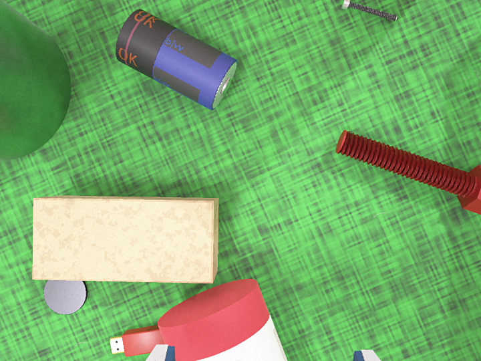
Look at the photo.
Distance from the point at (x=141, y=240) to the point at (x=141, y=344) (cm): 6 cm
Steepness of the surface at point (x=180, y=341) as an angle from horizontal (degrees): 32 degrees
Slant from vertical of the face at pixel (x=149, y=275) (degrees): 90 degrees
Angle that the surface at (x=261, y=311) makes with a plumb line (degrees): 21 degrees
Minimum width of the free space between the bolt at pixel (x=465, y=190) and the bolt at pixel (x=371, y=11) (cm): 6 cm
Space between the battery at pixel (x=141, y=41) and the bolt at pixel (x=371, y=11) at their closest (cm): 6 cm
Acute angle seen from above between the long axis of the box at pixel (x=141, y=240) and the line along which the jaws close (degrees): 1 degree
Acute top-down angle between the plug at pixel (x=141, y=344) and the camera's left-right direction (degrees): 10 degrees
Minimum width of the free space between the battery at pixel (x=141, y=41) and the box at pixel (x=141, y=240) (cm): 4 cm
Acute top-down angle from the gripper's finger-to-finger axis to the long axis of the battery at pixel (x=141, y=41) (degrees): 27 degrees
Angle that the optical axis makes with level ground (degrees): 88 degrees
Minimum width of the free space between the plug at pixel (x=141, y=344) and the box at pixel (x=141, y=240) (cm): 3 cm
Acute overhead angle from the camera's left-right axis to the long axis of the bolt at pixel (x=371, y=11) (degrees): 18 degrees
